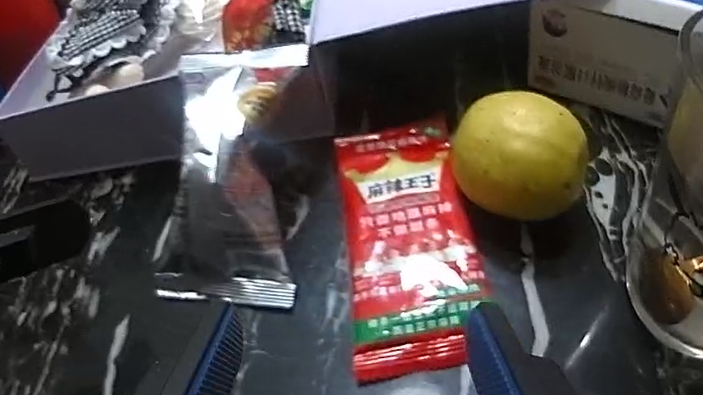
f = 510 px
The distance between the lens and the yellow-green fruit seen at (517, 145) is 19 centimetres.
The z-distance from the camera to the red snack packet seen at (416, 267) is 20 centimetres.
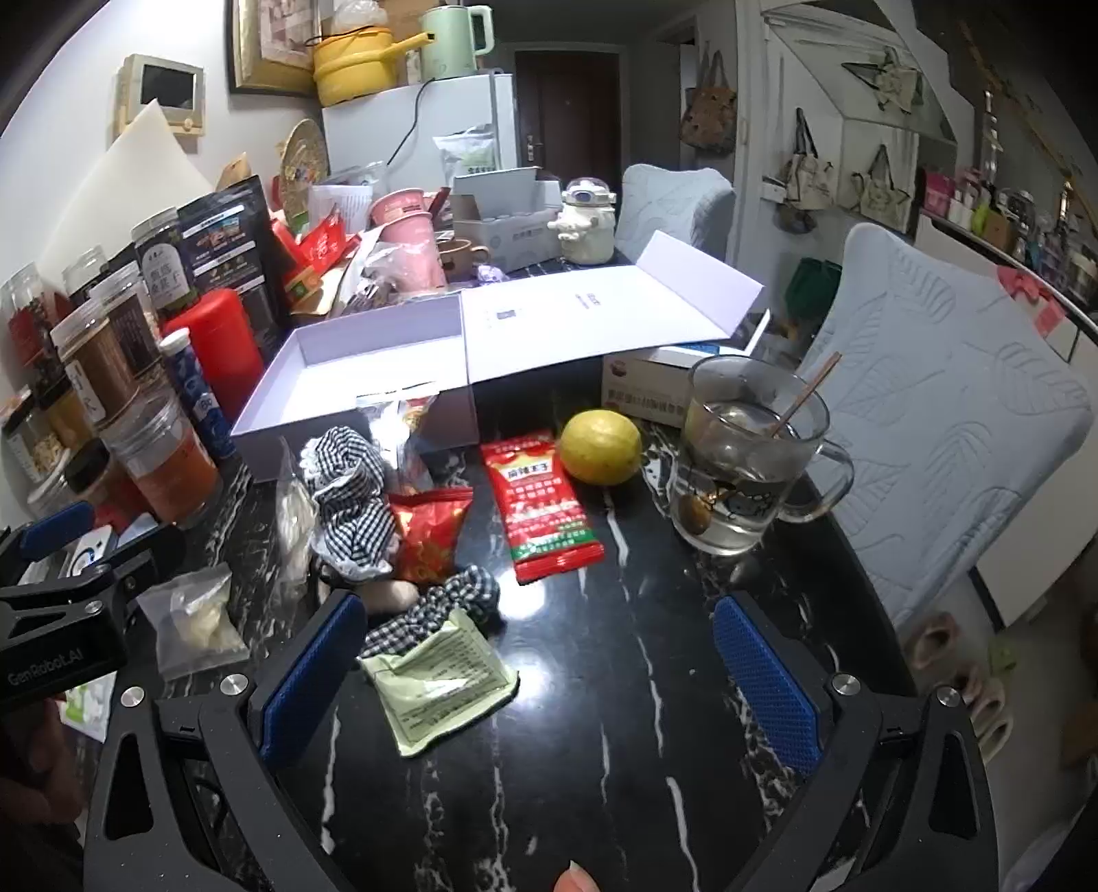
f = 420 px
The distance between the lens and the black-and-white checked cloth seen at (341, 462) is 24 centimetres.
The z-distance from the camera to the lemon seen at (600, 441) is 28 centimetres.
